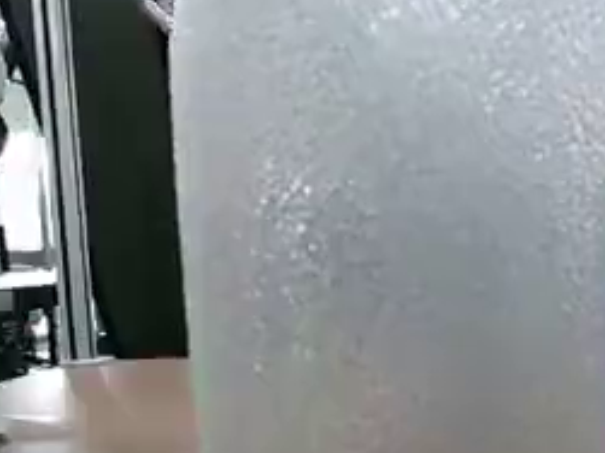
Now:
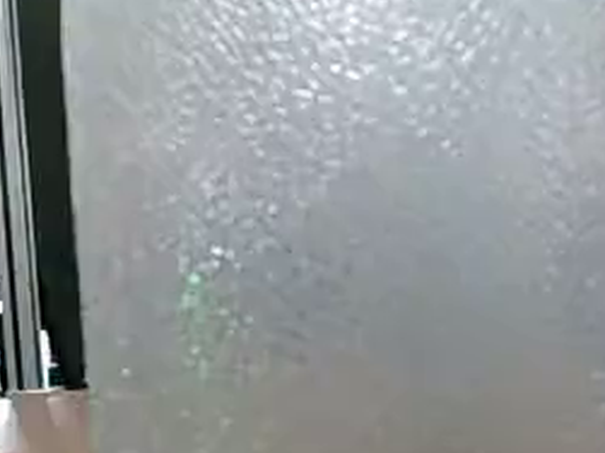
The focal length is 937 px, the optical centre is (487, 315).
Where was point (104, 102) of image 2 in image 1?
[212, 134]
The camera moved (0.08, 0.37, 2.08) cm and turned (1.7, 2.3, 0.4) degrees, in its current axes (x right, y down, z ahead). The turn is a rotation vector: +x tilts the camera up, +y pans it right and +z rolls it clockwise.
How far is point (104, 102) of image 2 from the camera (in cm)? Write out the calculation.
Same point in image 1: (212, 134)
Lens distortion: small
Corrected for the turn = (212, 134) rotated by (-1.7, -2.3, -0.4) degrees = (171, 163)
Parallax in x = 171 - 104 = 67 px
Pixels from centre = 171 - 487 = -316 px
Depth = (focal length * move right - pixels from centre * move ahead) / parallax = (937 * 0.08 - (-316) * 2.08) / 67 = (74.96 - (-657.28)) / 67 = 732.24 / 67 = 10.9 cm
